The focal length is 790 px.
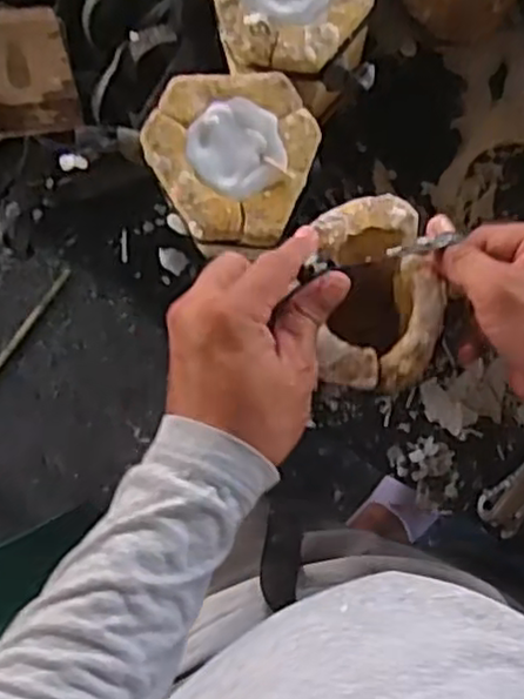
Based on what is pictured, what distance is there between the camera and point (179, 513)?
384 mm

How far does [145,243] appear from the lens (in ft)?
1.965

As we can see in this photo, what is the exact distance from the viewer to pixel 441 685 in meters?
0.278

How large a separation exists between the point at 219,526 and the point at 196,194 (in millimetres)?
182

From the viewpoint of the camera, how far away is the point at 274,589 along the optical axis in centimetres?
46.4

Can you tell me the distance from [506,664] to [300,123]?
304 millimetres

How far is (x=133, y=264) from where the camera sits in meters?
0.600

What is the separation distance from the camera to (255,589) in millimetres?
471

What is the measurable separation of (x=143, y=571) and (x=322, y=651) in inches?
3.96

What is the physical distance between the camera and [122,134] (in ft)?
1.570

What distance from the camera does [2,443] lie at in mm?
1332

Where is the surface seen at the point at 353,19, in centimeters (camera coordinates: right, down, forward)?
(5.4, -18.2, 45.4)

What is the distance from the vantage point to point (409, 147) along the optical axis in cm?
61.0

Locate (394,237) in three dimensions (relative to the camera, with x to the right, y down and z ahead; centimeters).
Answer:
(7.7, -6.3, 45.2)

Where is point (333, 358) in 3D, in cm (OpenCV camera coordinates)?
(4.2, 0.6, 44.3)
